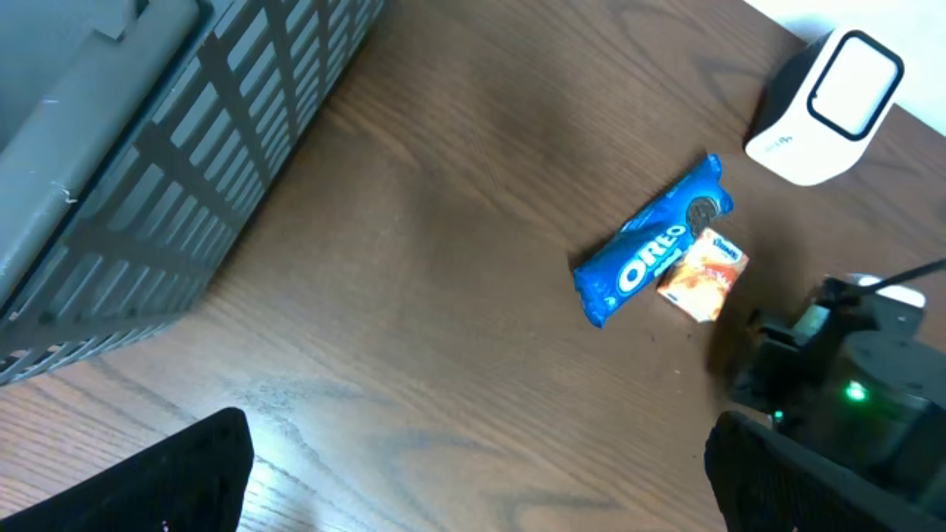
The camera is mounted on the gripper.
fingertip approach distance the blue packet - 30.7 cm.
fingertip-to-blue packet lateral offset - Right 15.1 cm.
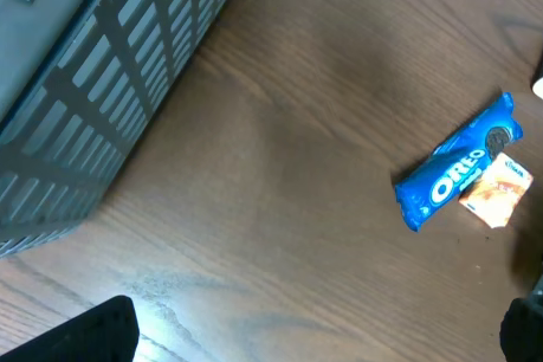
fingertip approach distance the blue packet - 31.4 cm.
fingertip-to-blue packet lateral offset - Right 15.7 cm.
